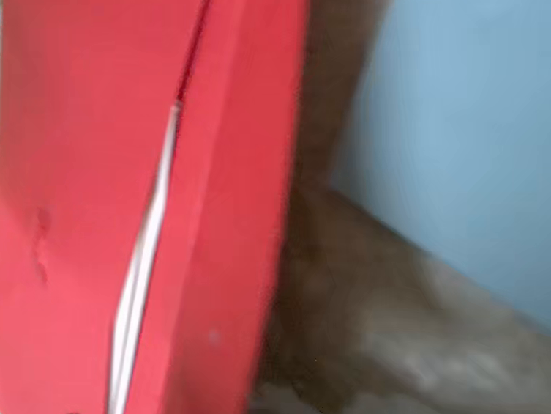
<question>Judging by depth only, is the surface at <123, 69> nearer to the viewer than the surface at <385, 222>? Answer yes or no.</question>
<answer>No</answer>
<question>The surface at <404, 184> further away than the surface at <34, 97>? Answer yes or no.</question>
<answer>No</answer>
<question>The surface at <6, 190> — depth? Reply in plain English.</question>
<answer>Looks like 16.7 cm.</answer>
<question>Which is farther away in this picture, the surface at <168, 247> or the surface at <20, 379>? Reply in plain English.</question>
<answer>It's the surface at <20, 379>.</answer>
